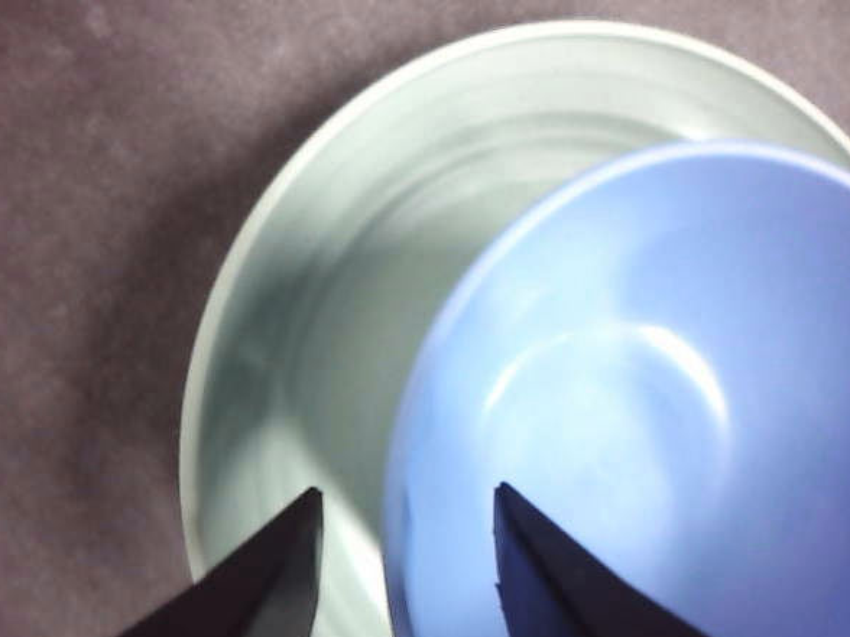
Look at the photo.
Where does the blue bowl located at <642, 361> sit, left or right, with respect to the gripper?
Pretty sure it's right.

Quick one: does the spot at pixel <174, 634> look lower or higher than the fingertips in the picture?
In the picture, the spot at pixel <174, 634> appears lower than the fingertips.

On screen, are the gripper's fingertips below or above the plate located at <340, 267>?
In the picture, the gripper's fingertips are below the plate located at <340, 267>.

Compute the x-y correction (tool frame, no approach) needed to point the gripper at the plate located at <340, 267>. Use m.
0.018 meters left and 0.033 meters up, roughly.

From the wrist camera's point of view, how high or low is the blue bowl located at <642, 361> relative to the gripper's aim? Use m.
Shift 0.008 meters up to line up.

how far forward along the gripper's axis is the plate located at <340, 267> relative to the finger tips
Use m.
Around 0.050 meters forward.

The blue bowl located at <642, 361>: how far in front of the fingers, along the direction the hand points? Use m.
About 0.053 meters along the axis.

